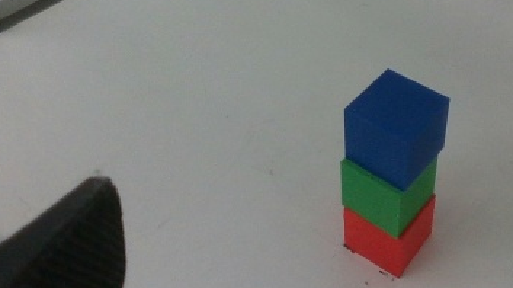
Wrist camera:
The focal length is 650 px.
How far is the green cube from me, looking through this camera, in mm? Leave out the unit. 452
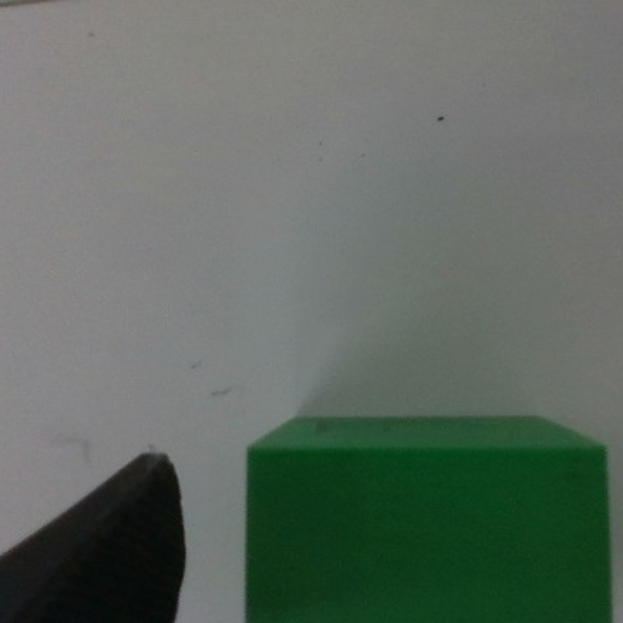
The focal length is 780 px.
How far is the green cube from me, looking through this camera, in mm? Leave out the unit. 120
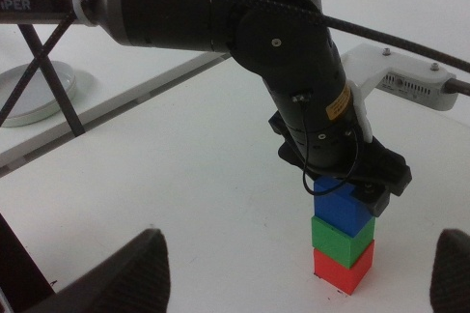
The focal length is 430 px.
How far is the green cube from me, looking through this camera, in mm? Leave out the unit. 449
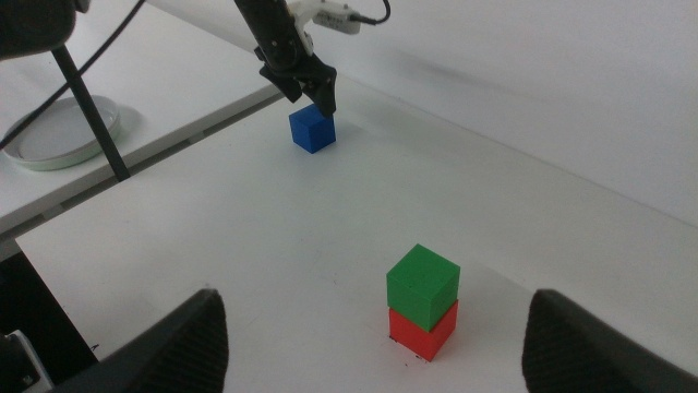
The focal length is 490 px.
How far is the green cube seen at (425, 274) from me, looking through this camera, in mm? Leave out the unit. 458
